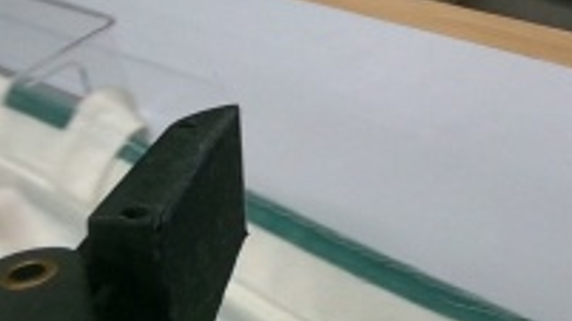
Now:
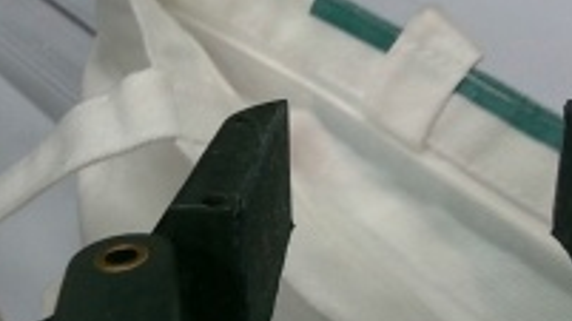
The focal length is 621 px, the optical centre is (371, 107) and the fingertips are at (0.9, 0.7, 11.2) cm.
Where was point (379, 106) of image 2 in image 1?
[62, 177]
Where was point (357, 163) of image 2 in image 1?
[55, 227]
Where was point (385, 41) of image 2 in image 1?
[62, 121]
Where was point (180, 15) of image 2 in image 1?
out of view
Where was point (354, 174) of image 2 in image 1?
[53, 237]
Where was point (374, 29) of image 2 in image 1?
[54, 113]
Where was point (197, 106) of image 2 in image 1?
out of view
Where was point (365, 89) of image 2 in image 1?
[51, 163]
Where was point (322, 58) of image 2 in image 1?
[17, 141]
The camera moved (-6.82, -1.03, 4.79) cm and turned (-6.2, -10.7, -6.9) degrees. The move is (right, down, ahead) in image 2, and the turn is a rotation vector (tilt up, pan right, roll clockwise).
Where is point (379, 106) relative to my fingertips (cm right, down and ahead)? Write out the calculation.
Match in image 1: (62, 177)
Lens distortion: small
Without the rotation = (62, 177) rotated by (6.2, 10.7, 6.9) degrees = (195, 79)
Shift in x = 195 - 379 = -184 px
Pixels from centre = 195 - 371 = -176 px
Depth = (focal length * move right - pixels from centre * move ahead) / shift = (621 * (-6.82) - (-176) * 4.79) / (-184) = (-4235.22 - (-843.04)) / (-184) = -3392.18 / (-184) = 18.4 cm
Right of the camera = (x - centre x) * depth / focal length = (379 - 371) * 18.4 / 621 = 0.2 cm
Down from the camera = (y - centre y) * depth / focal length = (106 - 107) * 18.4 / 621 = 0.0 cm
From the fingertips = (right, down, depth) - fingertips = (0.2, 0.0, 18.4) - (0.9, 0.7, 11.2) = (-0.7, -0.7, 7.2) cm
Between the fingers? no
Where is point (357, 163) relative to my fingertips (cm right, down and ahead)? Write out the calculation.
Match in image 1: (55, 227)
Lens distortion: small
Without the rotation = (55, 227) rotated by (6.2, 10.7, 6.9) degrees = (185, 124)
Shift in x = 185 - 357 = -172 px
Pixels from centre = 185 - 371 = -186 px
Depth = (focal length * move right - pixels from centre * move ahead) / shift = (621 * (-6.82) - (-186) * 4.79) / (-172) = (-4235.22 - (-890.94)) / (-172) = -3344.28 / (-172) = 19.4 cm
Right of the camera = (x - centre x) * depth / focal length = (357 - 371) * 19.4 / 621 = -0.4 cm
Down from the camera = (y - centre y) * depth / focal length = (163 - 107) * 19.4 / 621 = 1.7 cm
From the fingertips = (right, down, depth) - fingertips = (-0.4, 1.7, 19.4) - (0.9, 0.7, 11.2) = (-1.3, 1.0, 8.2) cm
Between the fingers? no
